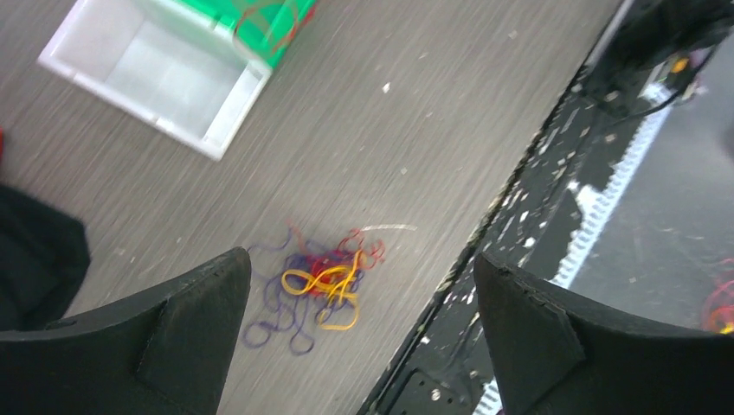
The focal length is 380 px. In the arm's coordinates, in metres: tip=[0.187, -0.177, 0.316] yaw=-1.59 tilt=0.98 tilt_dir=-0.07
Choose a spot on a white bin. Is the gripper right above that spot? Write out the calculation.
White bin: at (141, 51)
Spot straight below the gripper: (344, 250)
Gap right in the picture: about -0.244 m
Gap up in the picture: about 0.234 m
Picture right, in the arm's axes = (cos(yaw), sin(yaw)) = (cos(-1.59), sin(-1.59)) = (-0.019, -1.000)
Picture up, in the arm's axes = (-sin(yaw), cos(yaw)) = (1.000, -0.019)
Move = gap right * picture right + gap up * picture up = -0.244 * (-0.019, -1.000) + 0.234 * (1.000, -0.019) = (0.239, 0.240) m
Target = tip + move = (0.187, -0.177) + (0.239, 0.240) = (0.426, 0.063) m
Distance to move = sqrt(0.239^2 + 0.240^2) = 0.339 m
Lined up (within 0.02 m)? 0.339 >= 0.02, so no
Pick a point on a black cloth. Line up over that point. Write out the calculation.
Black cloth: at (44, 251)
Spot straight below the gripper: (344, 250)
Gap right in the picture: about -0.308 m
Gap up in the picture: about -0.001 m
Picture right, in the arm's axes = (cos(yaw), sin(yaw)) = (cos(-1.59), sin(-1.59)) = (-0.019, -1.000)
Picture up, in the arm's axes = (-sin(yaw), cos(yaw)) = (1.000, -0.019)
Move = gap right * picture right + gap up * picture up = -0.308 * (-0.019, -1.000) + (-0.001) * (1.000, -0.019) = (0.005, 0.308) m
Target = tip + move = (0.187, -0.177) + (0.005, 0.308) = (0.192, 0.131) m
Distance to move = sqrt(0.005^2 + 0.308^2) = 0.308 m
Lined up before moving (within 0.02 m)? 0.308 >= 0.02, so no
